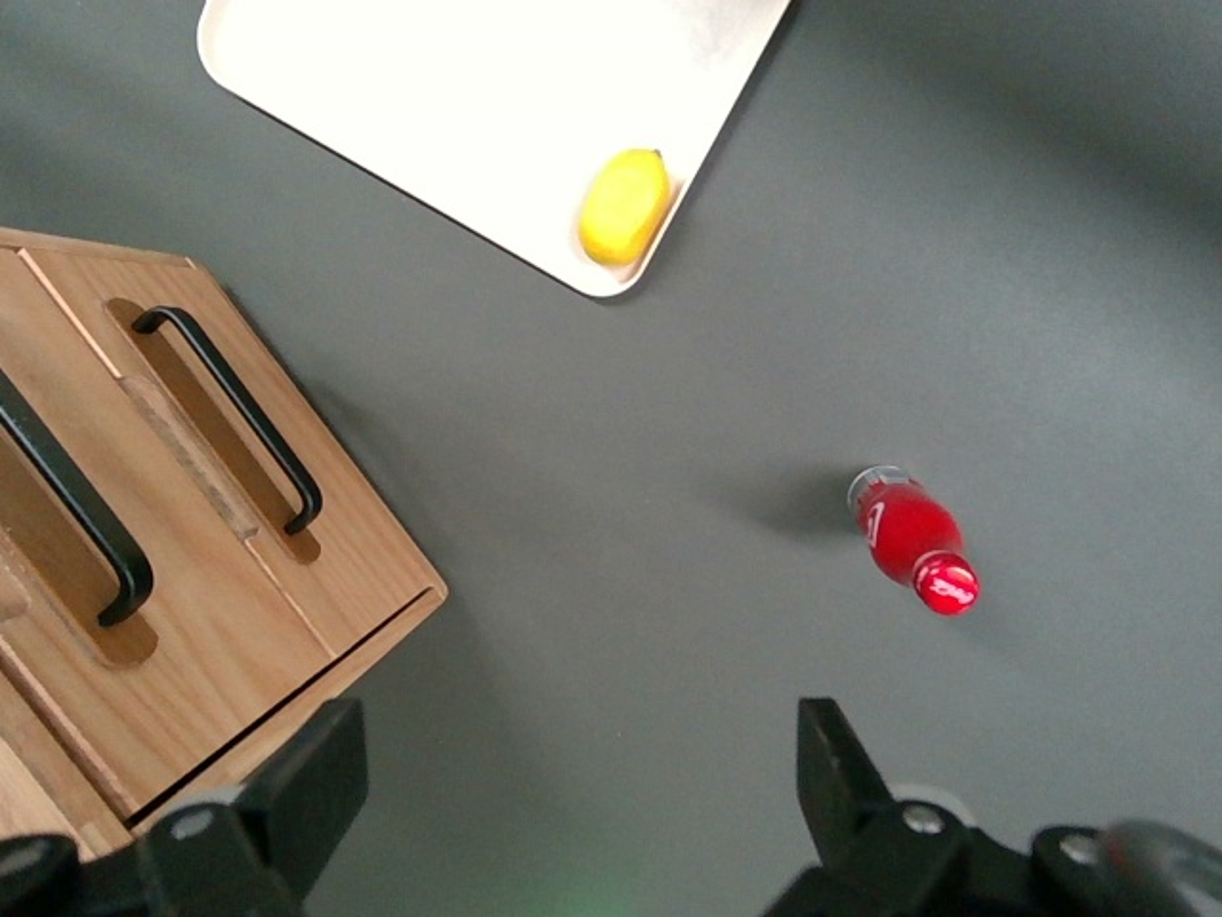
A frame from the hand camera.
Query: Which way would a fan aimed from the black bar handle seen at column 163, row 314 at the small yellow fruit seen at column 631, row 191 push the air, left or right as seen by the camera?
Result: right
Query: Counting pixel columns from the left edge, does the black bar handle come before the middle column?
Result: yes
